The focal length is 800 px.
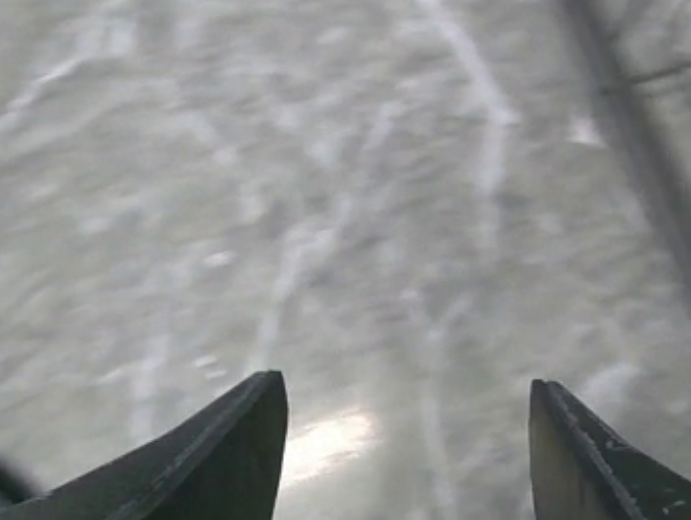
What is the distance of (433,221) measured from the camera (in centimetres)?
36.3

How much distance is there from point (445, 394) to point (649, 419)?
90 mm

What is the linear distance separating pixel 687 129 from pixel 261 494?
0.308 meters

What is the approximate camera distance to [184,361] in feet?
1.167

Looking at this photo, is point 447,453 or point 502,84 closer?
point 447,453

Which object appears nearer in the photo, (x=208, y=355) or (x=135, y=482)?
(x=135, y=482)

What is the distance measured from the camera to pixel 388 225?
0.364 meters

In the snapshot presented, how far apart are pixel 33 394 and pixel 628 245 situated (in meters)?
0.270

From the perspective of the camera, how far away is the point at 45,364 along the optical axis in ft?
1.183

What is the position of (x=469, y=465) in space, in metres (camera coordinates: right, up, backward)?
(0.053, -0.088, -0.333)

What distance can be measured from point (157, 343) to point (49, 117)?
0.121 m

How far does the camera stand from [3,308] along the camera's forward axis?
369 mm

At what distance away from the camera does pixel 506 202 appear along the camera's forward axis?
1.190ft

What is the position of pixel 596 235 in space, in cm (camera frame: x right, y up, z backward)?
(11.4, 1.1, -35.5)

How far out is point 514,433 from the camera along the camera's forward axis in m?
0.335

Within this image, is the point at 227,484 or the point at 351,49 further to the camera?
the point at 351,49

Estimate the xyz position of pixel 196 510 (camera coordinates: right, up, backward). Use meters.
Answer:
(-0.018, -0.031, -0.099)

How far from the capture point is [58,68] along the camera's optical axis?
0.398 m

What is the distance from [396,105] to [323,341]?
0.383ft

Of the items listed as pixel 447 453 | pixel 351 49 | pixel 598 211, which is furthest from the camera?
pixel 351 49

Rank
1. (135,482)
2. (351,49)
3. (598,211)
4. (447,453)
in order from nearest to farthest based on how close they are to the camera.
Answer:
(135,482) → (447,453) → (598,211) → (351,49)

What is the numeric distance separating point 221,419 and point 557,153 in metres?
0.284

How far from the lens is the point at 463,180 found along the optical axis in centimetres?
36.7
